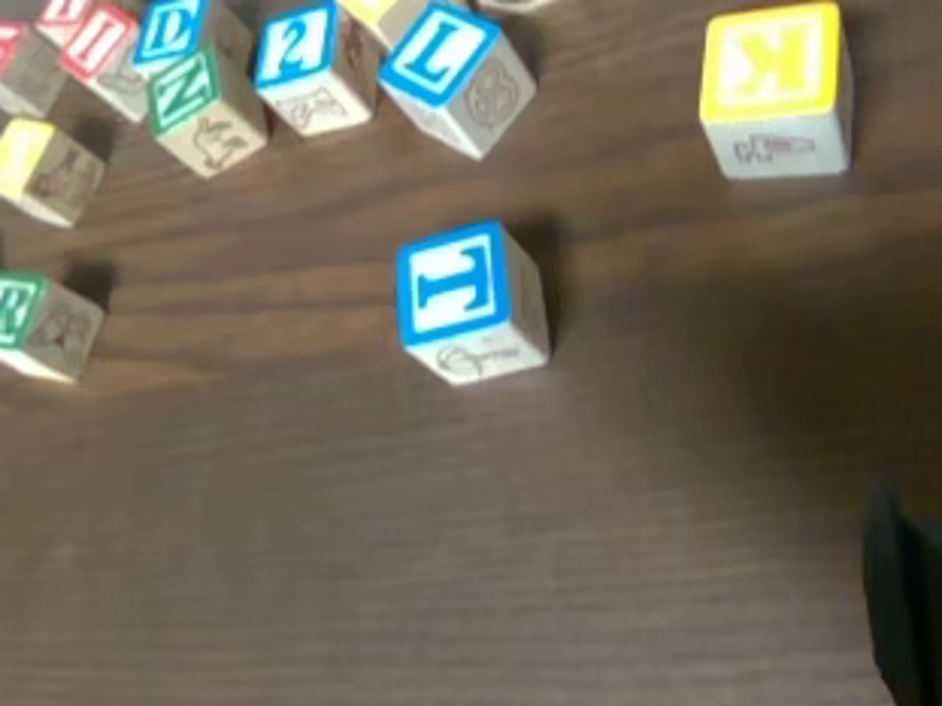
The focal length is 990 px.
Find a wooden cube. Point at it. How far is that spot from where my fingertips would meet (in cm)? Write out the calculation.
Where the fingertips would meet: pixel (342, 635), depth ≈ 9.5 cm
Wooden cube: pixel (773, 101), depth ≈ 22.8 cm
Forward = object depth − fingertip depth = 22.8 − 9.5 = 13.3 cm
Right of the fingertips ≈ 10.0 cm
Down from the fingertips ≈ -7.5 cm
Total distance = √(forward² + right² + down²) = √(13.3² + 10.0² + (-7.5)²) = 18.3 cm
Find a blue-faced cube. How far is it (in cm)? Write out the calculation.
Position in the image: (471, 313)
Edges: (450, 231), (489, 377)
Size in pixels = √((489 − 450)² + (377 − 231)²) = 151 px
Physical size ≈ 4.1 cm
Distance from the camera = focal length × physical size ÷ size in pixels = 990 × 4.1 ÷ 151 = 26.9 cm
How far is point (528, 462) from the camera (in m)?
0.25
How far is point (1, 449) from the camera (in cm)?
35.9
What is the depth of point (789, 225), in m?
0.24
